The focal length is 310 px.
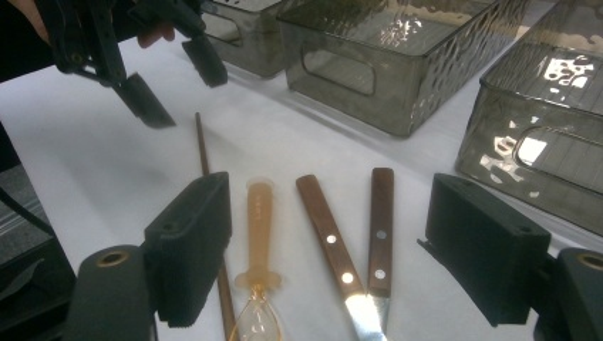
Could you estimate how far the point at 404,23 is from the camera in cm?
43.6

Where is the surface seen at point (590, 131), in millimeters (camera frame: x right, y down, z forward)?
(151, -20, 160)

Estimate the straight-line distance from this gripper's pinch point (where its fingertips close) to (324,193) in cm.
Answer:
12.5

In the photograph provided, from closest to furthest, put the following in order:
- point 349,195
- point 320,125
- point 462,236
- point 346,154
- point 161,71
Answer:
point 462,236 → point 349,195 → point 346,154 → point 320,125 → point 161,71

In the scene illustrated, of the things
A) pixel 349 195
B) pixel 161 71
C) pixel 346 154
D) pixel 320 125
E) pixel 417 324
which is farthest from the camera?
pixel 161 71

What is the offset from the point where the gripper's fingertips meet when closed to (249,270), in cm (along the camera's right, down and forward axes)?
(-4.1, 5.6, 8.1)

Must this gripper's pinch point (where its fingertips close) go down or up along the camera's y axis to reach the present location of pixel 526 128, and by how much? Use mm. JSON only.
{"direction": "up", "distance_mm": 31}

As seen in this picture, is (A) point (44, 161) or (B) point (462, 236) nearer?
(B) point (462, 236)

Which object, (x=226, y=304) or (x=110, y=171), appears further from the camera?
(x=110, y=171)

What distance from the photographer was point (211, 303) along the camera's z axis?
0.607ft

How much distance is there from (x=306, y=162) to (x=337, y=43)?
10.2cm

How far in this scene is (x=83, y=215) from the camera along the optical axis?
24.4 cm

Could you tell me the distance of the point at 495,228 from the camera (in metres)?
0.074

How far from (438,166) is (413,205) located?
4.6 centimetres

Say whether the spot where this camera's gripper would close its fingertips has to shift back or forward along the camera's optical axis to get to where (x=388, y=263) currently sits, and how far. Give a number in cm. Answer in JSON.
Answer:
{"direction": "forward", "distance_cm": 7.0}

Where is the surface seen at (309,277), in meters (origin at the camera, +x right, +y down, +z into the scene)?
(0.005, 0.066, 0.191)

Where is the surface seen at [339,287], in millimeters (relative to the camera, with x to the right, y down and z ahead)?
(22, 67, 176)

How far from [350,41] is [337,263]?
16.9 centimetres

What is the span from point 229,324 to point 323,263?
0.215 ft

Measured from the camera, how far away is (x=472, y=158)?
219 mm

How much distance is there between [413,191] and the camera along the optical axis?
0.755 ft

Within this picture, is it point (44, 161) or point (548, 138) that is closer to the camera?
point (548, 138)

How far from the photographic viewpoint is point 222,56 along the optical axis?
0.396 meters

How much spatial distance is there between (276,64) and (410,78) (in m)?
0.182

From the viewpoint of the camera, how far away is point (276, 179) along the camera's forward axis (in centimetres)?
25.1

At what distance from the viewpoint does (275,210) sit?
22.9 cm

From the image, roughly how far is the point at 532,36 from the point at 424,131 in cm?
10.6
